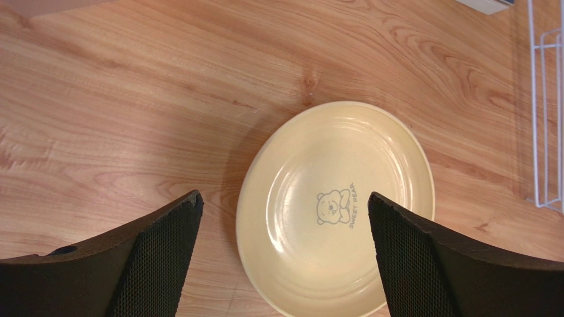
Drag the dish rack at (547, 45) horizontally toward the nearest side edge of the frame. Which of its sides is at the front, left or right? right
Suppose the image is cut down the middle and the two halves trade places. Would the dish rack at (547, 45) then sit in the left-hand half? yes
